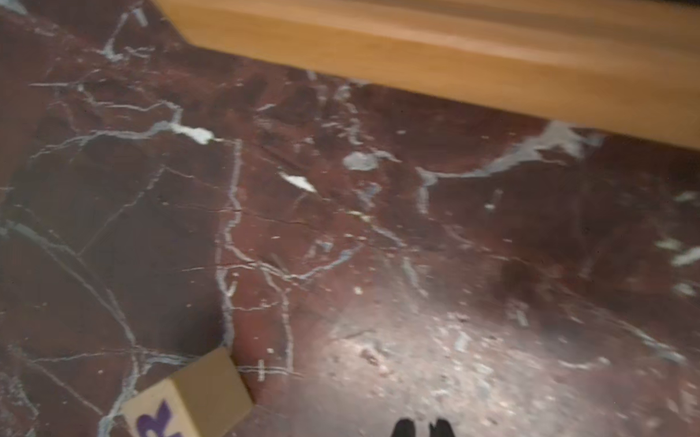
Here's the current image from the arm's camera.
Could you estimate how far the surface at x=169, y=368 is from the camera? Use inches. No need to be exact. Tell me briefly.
8 inches from the camera.
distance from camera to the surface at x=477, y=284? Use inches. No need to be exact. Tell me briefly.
The surface at x=477, y=284 sits about 5 inches away.
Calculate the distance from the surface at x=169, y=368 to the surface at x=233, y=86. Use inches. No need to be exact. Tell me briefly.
approx 5 inches
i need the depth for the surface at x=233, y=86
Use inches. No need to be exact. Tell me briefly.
I'd estimate 7 inches.
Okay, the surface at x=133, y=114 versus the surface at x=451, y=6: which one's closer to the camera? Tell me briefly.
Pretty sure it's the surface at x=451, y=6.
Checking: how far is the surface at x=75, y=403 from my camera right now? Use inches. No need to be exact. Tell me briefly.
About 9 inches.
